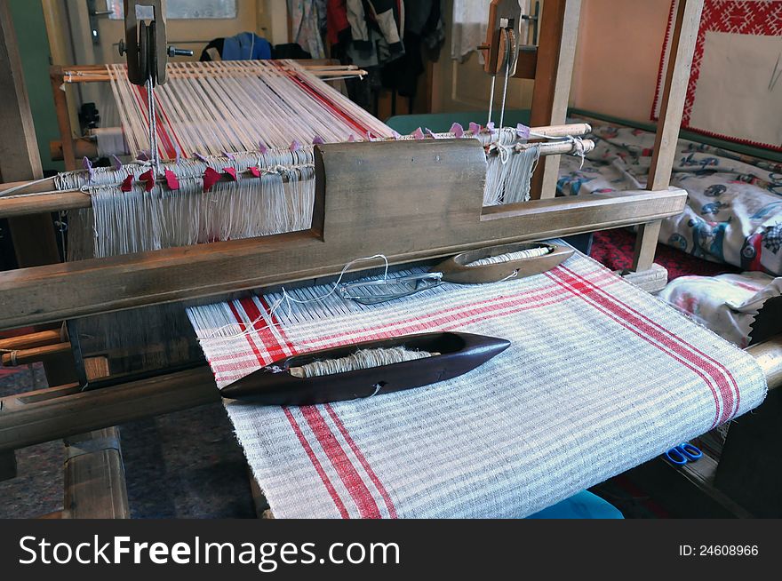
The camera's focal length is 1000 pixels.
What's the camera's distance to the blue plastic object located at (579, 508)? Answer in centimeters. Reply in plain English.
I'd say 118.1 cm.

distance camera the striped cloth
Answer in centimeters. Reply in plain English.
I'd say 84.9 cm.

